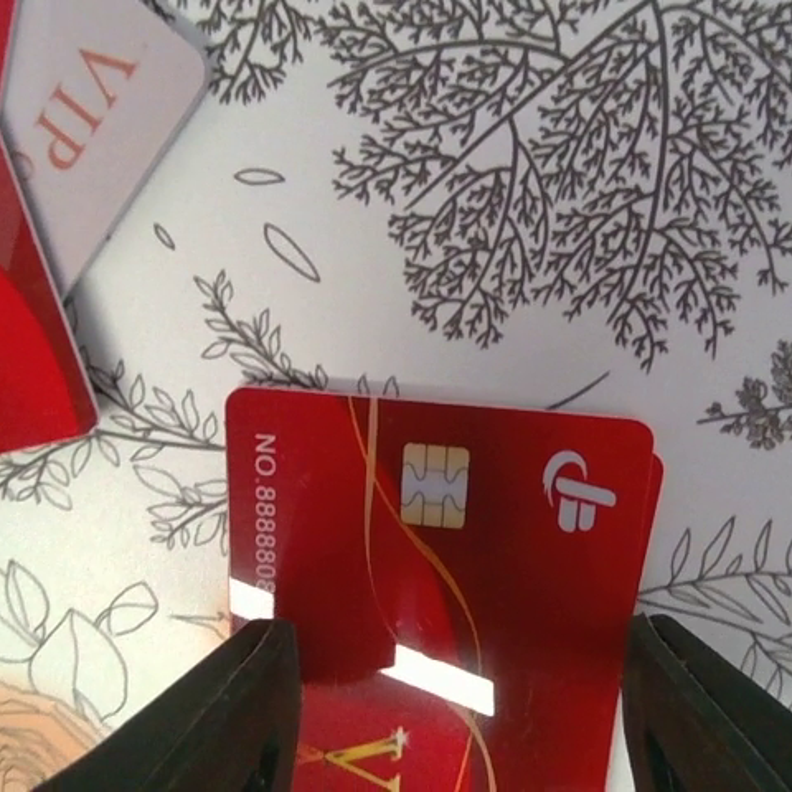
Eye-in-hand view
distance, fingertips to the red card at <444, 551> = 1.5 cm
